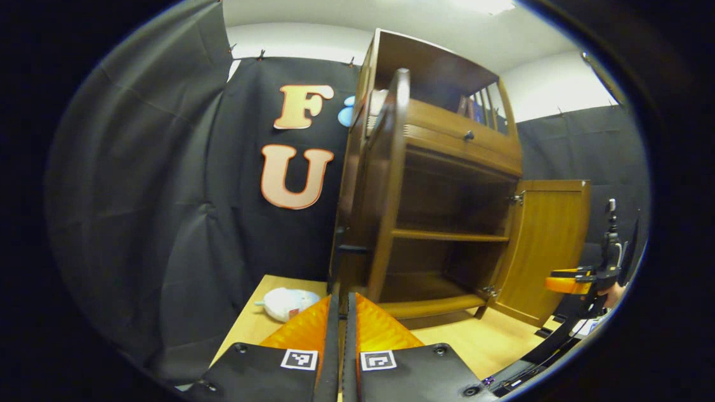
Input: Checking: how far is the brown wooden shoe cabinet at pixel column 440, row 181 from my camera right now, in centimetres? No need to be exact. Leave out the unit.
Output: 86
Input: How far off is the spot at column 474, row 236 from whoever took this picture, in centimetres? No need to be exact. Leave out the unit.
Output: 51
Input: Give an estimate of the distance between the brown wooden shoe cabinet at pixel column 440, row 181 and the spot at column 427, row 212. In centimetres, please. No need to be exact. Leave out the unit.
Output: 17
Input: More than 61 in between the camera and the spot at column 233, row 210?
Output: No.
